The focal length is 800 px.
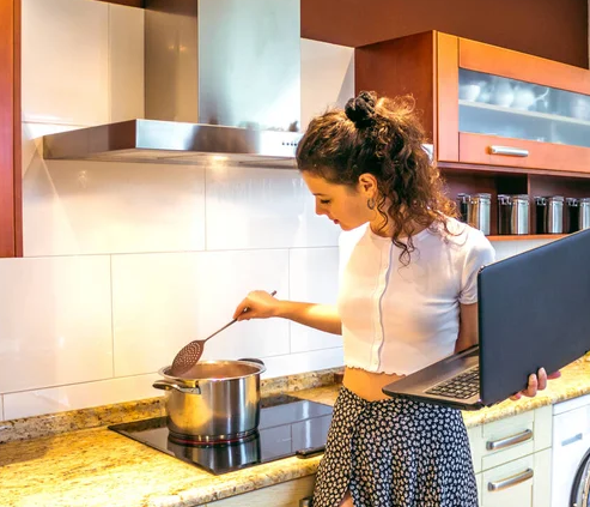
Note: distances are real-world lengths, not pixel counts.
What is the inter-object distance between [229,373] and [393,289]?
65 centimetres

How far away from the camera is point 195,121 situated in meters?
2.05

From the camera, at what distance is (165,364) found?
2.34 metres

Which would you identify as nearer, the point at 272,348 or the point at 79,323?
the point at 79,323

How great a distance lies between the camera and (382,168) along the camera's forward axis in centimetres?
172

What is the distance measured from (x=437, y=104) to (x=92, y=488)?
5.09ft

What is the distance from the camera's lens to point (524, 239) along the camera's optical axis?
3099 millimetres

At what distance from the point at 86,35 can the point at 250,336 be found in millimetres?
1005

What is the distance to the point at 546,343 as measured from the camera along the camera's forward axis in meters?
1.54

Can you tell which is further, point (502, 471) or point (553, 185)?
point (553, 185)

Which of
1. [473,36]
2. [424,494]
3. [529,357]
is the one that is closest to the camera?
[529,357]

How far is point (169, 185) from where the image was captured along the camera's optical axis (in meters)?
2.32

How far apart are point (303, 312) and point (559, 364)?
2.43ft

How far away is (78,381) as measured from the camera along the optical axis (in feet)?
7.13

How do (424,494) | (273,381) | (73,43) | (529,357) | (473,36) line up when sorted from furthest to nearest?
(473,36) → (273,381) → (73,43) → (424,494) → (529,357)

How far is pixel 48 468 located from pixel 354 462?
0.69 meters

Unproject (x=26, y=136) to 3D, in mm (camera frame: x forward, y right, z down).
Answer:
(2061, -682, -298)

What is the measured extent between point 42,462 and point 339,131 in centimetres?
102

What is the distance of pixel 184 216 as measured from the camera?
7.73 ft

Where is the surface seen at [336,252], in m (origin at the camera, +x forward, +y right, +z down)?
(2.76, 0.14, 0.00)

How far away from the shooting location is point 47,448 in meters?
1.98

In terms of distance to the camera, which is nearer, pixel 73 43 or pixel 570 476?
pixel 73 43

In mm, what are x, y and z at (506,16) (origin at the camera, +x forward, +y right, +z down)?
(3337, 879, -983)
